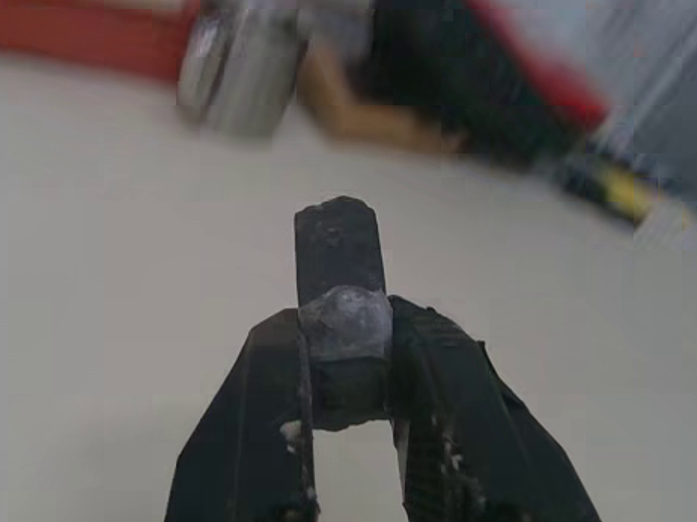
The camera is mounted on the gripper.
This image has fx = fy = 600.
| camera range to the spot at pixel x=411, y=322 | 88 millimeters |
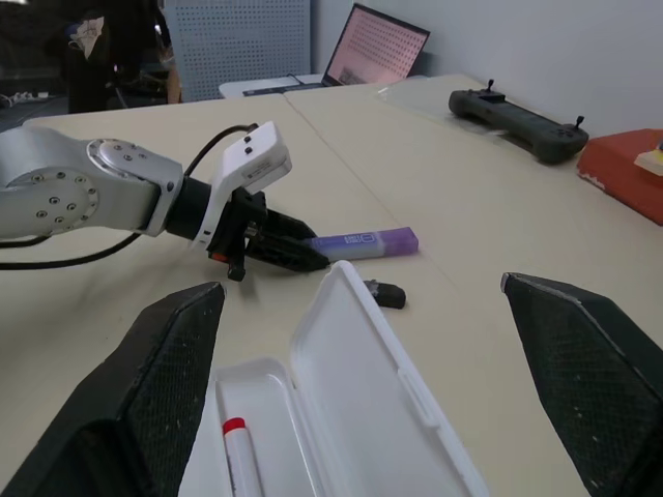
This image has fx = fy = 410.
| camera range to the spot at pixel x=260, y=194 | 343 millimeters |
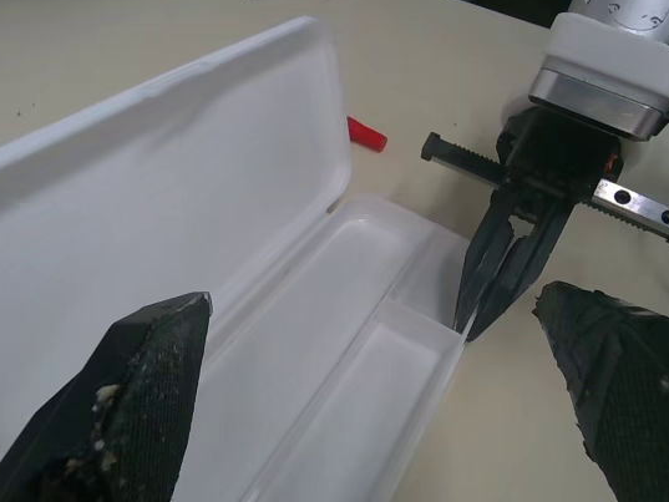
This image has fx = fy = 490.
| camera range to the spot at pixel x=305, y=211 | 267 millimeters |
